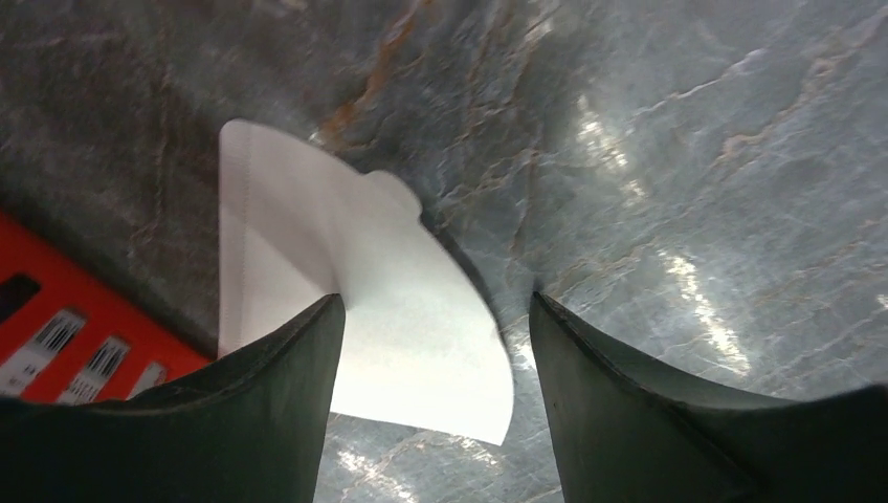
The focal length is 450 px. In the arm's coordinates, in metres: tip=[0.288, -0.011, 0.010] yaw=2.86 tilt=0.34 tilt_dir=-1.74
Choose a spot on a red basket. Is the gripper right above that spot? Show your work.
Red basket: at (87, 353)
Going straight down, the gripper lands at: (436, 301)
Offset right in the picture ~ -0.098 m
Offset up in the picture ~ 0.003 m
Picture right, in the arm's axes = (cos(yaw), sin(yaw)) = (cos(2.86), sin(2.86)) = (-0.961, 0.278)
Picture up, in the arm's axes = (-sin(yaw), cos(yaw)) = (-0.278, -0.961)
Move = offset right * picture right + offset up * picture up = -0.098 * (-0.961, 0.278) + 0.003 * (-0.278, -0.961) = (0.093, -0.030) m
Target = tip + move = (0.288, -0.011) + (0.093, -0.030) = (0.381, -0.041) m
Length of the move = sqrt(0.093**2 + (-0.030)**2) = 0.098 m
Lined up (within 0.02 m)? 0.098 >= 0.02, so no
